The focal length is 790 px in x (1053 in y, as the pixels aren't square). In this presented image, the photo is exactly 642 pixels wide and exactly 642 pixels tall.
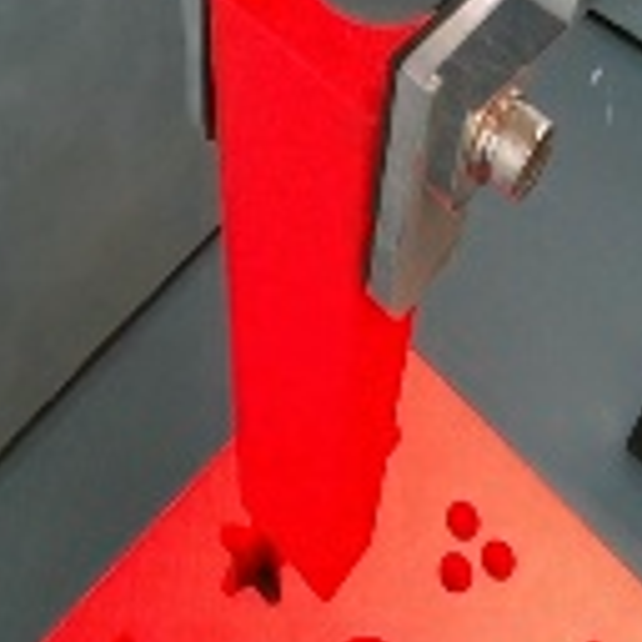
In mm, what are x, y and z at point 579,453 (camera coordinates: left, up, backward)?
(-139, -54, -434)

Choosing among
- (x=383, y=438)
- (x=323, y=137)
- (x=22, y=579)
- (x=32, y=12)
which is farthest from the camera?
(x=32, y=12)

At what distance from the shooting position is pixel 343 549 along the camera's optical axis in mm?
224

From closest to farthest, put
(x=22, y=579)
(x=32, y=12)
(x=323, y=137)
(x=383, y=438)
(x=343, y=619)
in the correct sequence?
(x=323, y=137)
(x=383, y=438)
(x=343, y=619)
(x=22, y=579)
(x=32, y=12)

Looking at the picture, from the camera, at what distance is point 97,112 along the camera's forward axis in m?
0.45

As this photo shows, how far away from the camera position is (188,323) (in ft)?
1.53

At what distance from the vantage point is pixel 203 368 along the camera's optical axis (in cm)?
45.1

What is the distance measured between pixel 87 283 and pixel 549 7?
377 mm

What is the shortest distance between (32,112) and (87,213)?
0.167 feet

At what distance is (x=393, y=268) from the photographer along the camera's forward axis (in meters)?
0.13

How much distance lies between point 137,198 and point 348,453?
0.31m

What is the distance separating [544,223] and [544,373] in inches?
3.44

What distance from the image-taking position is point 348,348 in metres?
0.16

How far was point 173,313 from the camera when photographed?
46.8 centimetres

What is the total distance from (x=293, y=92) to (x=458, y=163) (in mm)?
33

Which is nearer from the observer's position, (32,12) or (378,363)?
(378,363)

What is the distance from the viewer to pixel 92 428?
43.2cm

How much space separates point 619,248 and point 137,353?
0.30 meters

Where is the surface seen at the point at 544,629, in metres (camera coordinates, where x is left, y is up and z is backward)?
(-0.094, -0.098, -0.339)

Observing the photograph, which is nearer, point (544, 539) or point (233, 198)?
point (233, 198)

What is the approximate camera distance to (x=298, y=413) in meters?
0.19

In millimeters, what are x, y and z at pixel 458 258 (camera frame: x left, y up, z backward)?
(-84, 29, -493)

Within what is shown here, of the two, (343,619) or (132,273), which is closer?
(343,619)
